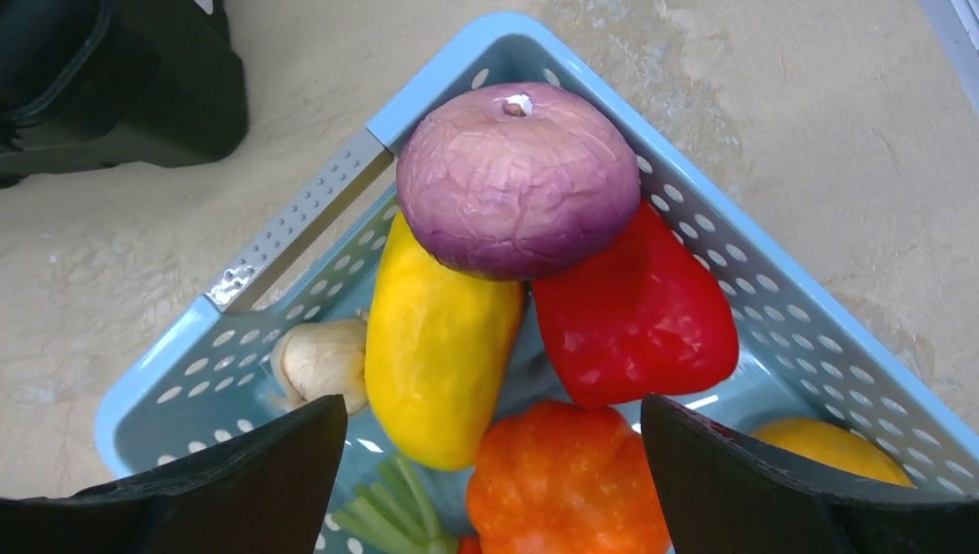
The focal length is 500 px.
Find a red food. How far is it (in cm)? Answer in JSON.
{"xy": [634, 311], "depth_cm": 17.8}
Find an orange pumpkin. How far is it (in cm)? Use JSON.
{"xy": [562, 499], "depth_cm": 17.6}
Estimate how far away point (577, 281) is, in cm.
18.5
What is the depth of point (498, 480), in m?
0.19
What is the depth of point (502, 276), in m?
0.15
